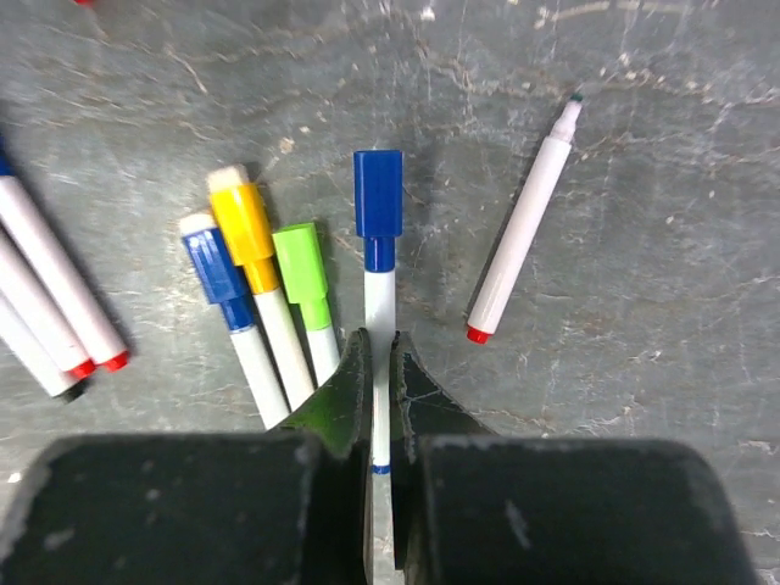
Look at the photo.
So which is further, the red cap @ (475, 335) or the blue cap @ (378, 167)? red cap
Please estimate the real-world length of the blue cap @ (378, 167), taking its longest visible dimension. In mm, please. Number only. 33
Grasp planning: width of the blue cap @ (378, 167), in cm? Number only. 1.2
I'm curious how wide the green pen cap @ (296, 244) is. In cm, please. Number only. 1.3
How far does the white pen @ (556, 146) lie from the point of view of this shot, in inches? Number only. 5.9
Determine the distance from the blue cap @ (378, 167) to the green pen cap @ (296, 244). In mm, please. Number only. 40
